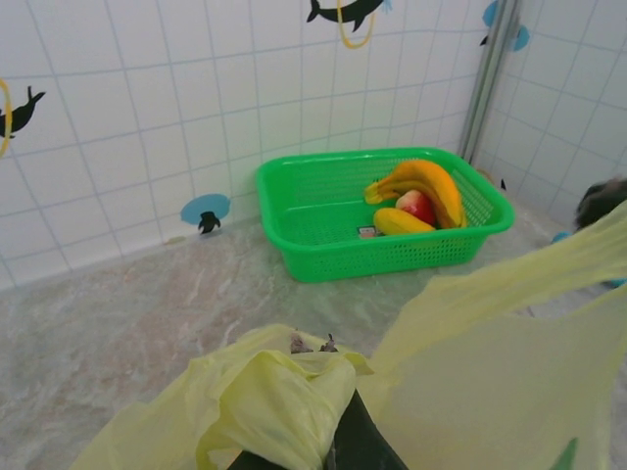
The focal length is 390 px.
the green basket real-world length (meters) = 0.373
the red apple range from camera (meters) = 0.664
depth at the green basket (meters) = 0.729
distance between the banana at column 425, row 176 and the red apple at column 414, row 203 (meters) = 0.048
